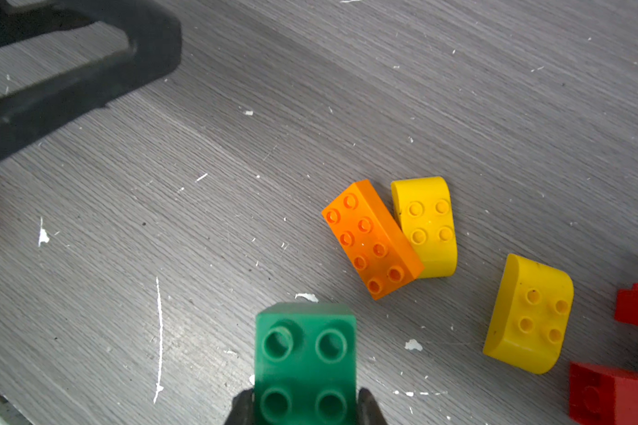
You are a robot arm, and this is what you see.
Only counting the approach direction, the red cube located at column 634, row 408 is forward of the fingertip plane by 42 mm.
Only counting the approach direction, the orange brick located at column 383, row 257 is forward of the fingertip plane by 94 mm.
Lining the jaws up with the red cube located at column 634, row 408 requires a translation of 167 mm to the right and 60 mm down.
For the fingers to line up with the orange brick located at column 383, row 257, the hand should shift 43 mm to the right.
The gap from the gripper tips to the green lego brick located at column 304, row 362 is around 14 mm.
